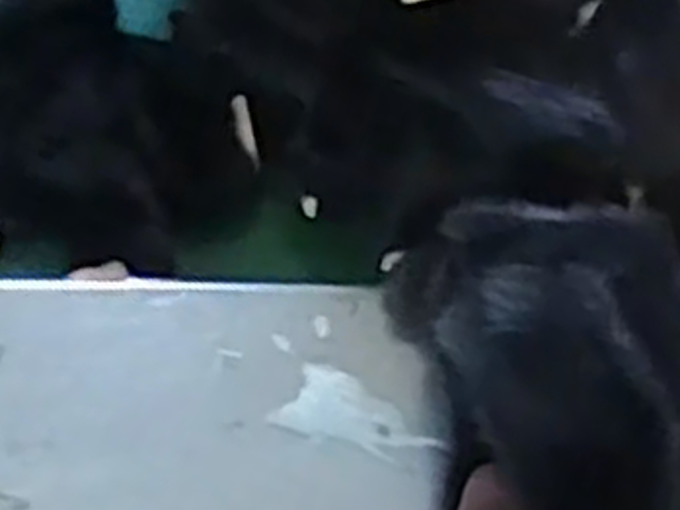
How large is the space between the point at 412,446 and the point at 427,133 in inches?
3.62

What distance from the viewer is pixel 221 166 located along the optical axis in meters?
0.436

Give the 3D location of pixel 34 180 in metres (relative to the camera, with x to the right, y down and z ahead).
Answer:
(-0.095, -0.024, 0.422)

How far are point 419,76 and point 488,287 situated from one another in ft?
0.244

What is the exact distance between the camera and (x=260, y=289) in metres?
0.407

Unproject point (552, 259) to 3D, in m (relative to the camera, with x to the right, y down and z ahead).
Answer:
(0.055, 0.001, 0.367)

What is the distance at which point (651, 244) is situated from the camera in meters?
0.390

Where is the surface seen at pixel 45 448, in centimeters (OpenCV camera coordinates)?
(-8.2, 5.4, 37.7)

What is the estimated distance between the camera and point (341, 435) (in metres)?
0.382

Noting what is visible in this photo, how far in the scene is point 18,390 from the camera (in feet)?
1.265

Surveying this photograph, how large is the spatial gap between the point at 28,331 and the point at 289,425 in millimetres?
83

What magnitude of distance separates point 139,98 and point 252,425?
112 millimetres

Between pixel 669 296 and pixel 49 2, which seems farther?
pixel 49 2

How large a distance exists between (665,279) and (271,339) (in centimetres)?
11.2

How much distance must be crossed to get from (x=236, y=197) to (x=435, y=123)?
7.4 centimetres

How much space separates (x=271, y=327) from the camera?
15.68 inches

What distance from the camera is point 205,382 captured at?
38.7cm

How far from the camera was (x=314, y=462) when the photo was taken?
0.378m

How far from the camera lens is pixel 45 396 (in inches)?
15.13
